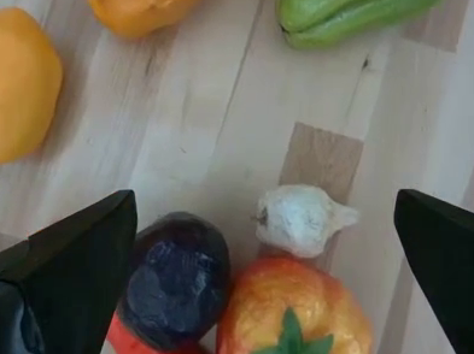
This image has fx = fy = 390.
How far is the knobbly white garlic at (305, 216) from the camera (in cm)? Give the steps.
Real size ≈ 3.9 cm
Edges: (291, 253), (317, 187)
Size in the image = √((317 - 291)² + (253 - 187)²) = 71 px
Depth = focal length × real size / size in the image = 390 × 3.9 / 71 = 21.4 cm
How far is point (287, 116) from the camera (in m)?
0.246
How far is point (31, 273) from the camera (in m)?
0.062
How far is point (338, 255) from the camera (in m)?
0.244
